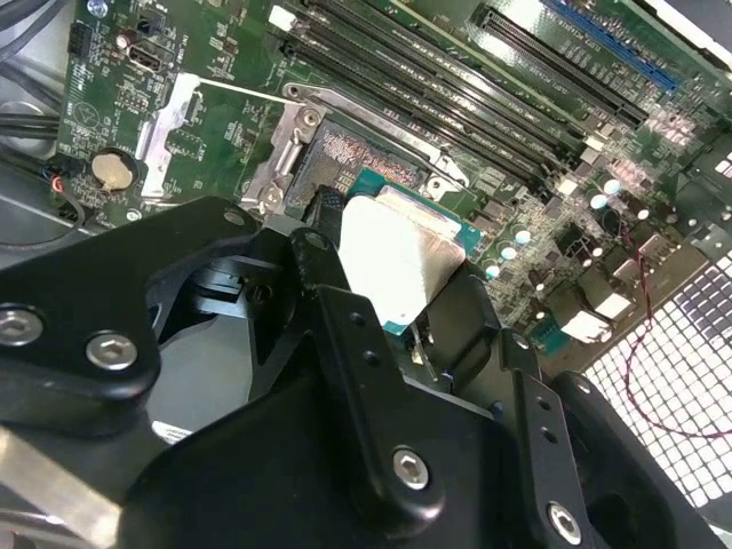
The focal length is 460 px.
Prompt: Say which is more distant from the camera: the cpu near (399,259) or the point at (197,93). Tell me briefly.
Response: The point at (197,93) is the more distant one.

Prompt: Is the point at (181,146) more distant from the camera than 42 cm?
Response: no

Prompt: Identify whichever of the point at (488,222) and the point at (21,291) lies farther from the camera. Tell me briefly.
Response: The point at (488,222) is further.

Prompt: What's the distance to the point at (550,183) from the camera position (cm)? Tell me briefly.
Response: Maybe 22.0 cm.

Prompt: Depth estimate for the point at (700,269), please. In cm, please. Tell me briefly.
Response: Depth: 21.7 cm.

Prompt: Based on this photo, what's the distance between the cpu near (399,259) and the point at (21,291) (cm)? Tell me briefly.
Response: Roughly 10.2 cm in a straight line.

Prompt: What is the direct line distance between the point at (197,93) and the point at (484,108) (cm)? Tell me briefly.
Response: 13.4 cm or so.

